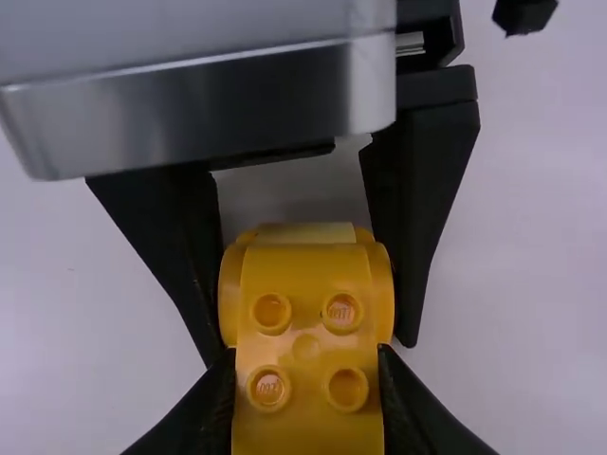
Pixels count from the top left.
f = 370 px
Query: Estimate the distance from the fingertips to the yellow block at (306, 294).
Result: about 0.022 meters
